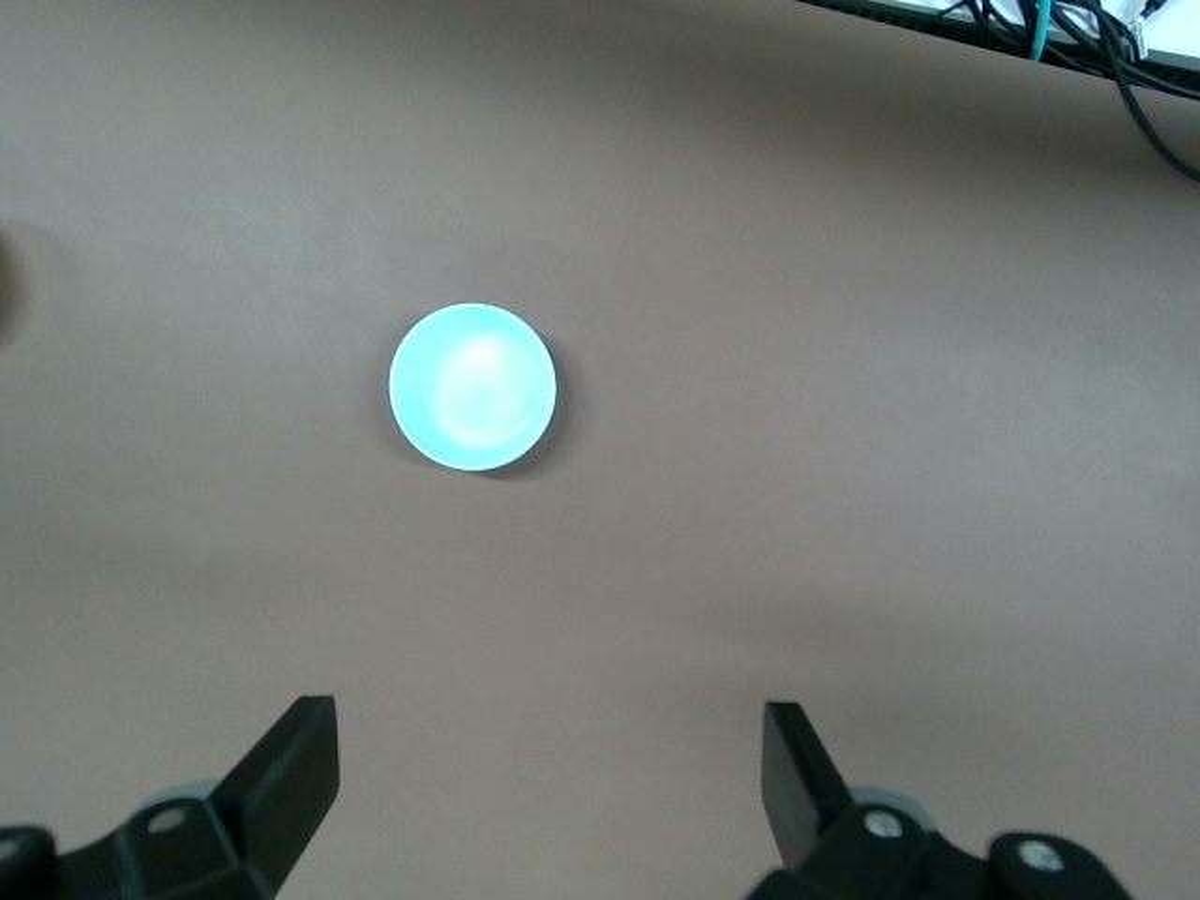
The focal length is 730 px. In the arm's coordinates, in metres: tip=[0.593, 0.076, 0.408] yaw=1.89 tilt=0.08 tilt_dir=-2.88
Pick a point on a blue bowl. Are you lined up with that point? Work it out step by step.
Blue bowl: pixel (473, 385)
Spot straight below the gripper: (584, 509)
Offset right in the image: about -0.084 m
Offset up in the image: about 0.098 m
Image right, in the arm's axes = (cos(yaw), sin(yaw)) = (cos(1.89), sin(1.89)) = (-0.314, 0.949)
Image up, in the arm's axes = (-sin(yaw), cos(yaw)) = (-0.949, -0.314)
Move = offset right * image right + offset up * image up = -0.084 * (-0.314, 0.949) + 0.098 * (-0.949, -0.314) = (-0.067, -0.110) m
New position = tip + move = (0.593, 0.076) + (-0.067, -0.110) = (0.526, -0.034) m
Length of the move = sqrt((-0.067)^2 + (-0.110)^2) = 0.129 m
Lined up (within 0.02 m)? 0.129 >= 0.02, so no
